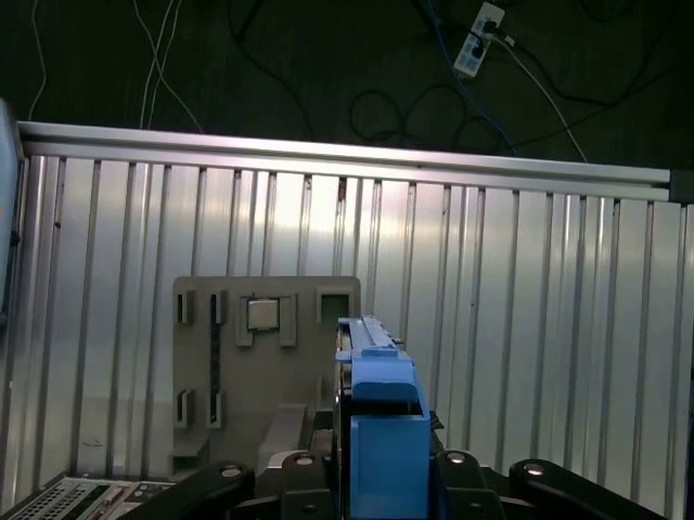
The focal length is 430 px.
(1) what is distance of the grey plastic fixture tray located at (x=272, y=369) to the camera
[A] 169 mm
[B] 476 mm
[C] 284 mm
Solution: [B]
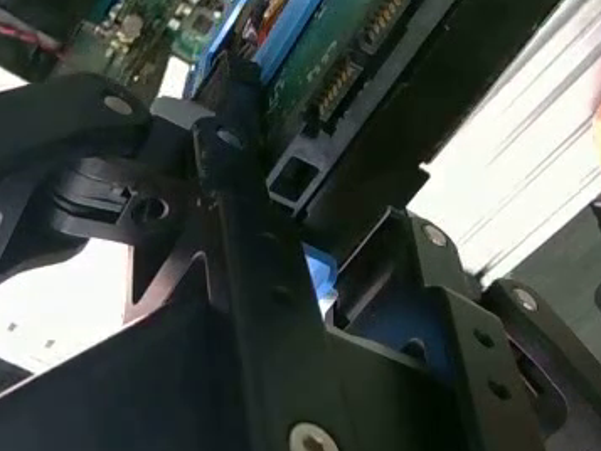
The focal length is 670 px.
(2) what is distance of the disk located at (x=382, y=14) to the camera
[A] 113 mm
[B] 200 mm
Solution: [A]
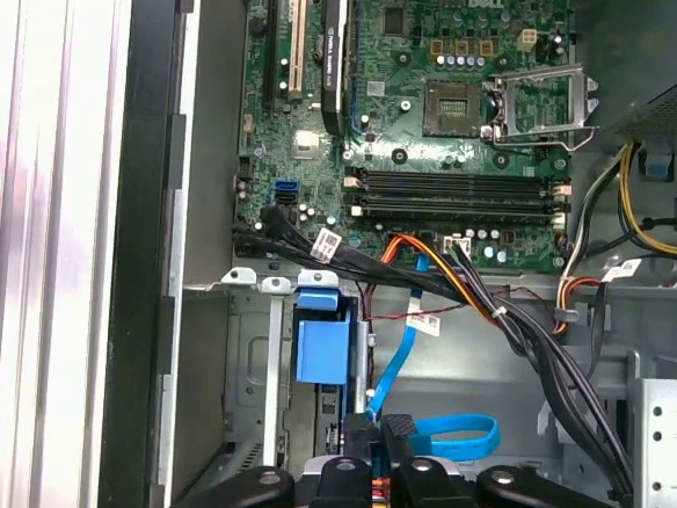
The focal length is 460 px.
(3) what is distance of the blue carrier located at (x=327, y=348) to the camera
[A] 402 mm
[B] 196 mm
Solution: [B]
